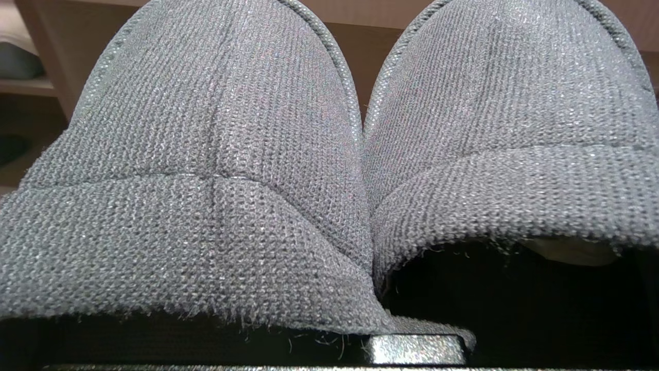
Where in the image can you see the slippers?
(221, 170)

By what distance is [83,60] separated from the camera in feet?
2.231
